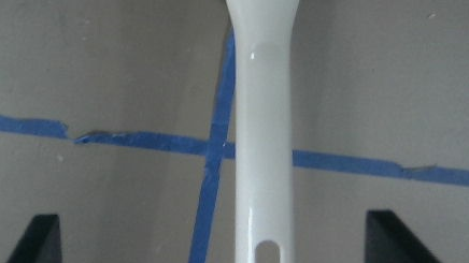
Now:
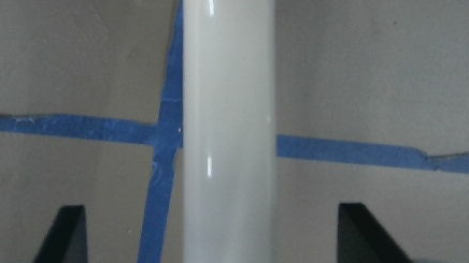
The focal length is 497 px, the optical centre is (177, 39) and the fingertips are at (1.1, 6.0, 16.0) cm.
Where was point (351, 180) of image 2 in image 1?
[348, 186]
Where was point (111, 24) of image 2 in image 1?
[179, 69]
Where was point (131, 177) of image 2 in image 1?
[189, 179]
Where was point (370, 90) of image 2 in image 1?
[359, 118]
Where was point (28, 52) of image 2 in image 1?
[124, 88]
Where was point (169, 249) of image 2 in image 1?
[215, 237]
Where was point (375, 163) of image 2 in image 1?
[365, 173]
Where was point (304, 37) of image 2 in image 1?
[311, 79]
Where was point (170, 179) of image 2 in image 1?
[216, 182]
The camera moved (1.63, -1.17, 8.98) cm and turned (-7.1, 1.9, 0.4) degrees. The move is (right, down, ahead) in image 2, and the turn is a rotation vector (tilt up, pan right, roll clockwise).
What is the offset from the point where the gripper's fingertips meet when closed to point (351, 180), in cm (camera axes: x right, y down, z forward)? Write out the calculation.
In image 1: (348, 186)
Lens distortion: small
Corrected for the turn = (348, 186) rotated by (7.1, -1.9, -0.4) degrees = (326, 119)
Disparity in y = 119 − 180 = -61 px
Pixels from centre = 119 − 39 = 80 px
Depth = (focal length × move down − pixels from centre × move ahead) / disparity = (497 × (-1.17) − 80 × 8.98) / (-61) = (-581.49 − 718.4) / (-61) = -1299.89 / (-61) = 21.3 cm
Right of the camera = (x − centre x) × depth / focal length = (351 − 177) × 21.3 / 497 = 7.5 cm
Down from the camera = (y − centre y) × depth / focal length = (180 − 39) × 21.3 / 497 = 6.0 cm
From the fingertips = (right, down, depth) − fingertips = (7.5, 6.0, 21.3) − (1.1, 6.0, 16.0) = (6.4, 0.0, 5.3) cm
Would closing now pinch that exact spot? no
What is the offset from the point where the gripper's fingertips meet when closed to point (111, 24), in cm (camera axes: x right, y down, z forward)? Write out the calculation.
In image 1: (179, 69)
Lens distortion: small
Corrected for the turn = (179, 69) rotated by (7.1, -1.9, -0.4) degrees = (162, 7)
Disparity in x = 162 − 111 = 51 px
Pixels from centre = 162 − 177 = -15 px
Depth = (focal length × move right − pixels from centre × move ahead) / disparity = (497 × 1.63 − (-15) × 8.98) / 51 = (810.11 − (-134.7)) / 51 = 944.81 / 51 = 18.5 cm
Right of the camera = (x − centre x) × depth / focal length = (111 − 177) × 18.5 / 497 = -2.5 cm
Down from the camera = (y − centre y) × depth / focal length = (24 − 39) × 18.5 / 497 = -0.6 cm
From the fingertips = (right, down, depth) − fingertips = (-2.5, -0.6, 18.5) − (1.1, 6.0, 16.0) = (-3.6, -6.6, 2.5) cm
Would closing now pinch that exact spot? no
